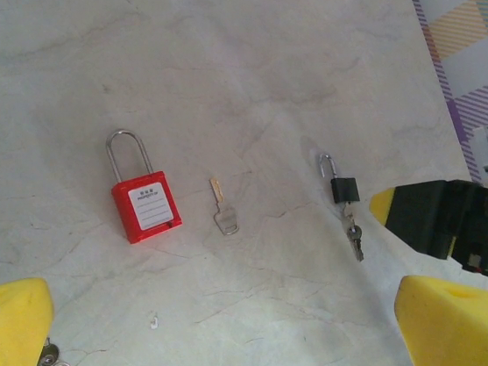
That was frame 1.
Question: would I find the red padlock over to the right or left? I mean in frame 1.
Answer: left

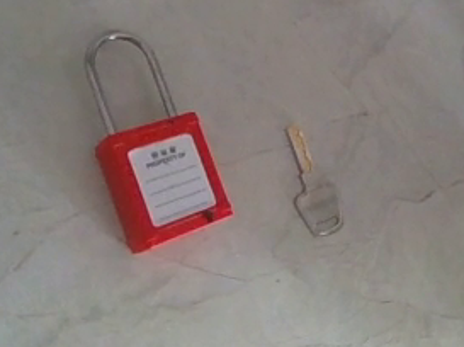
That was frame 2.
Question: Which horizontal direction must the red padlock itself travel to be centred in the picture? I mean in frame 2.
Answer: right

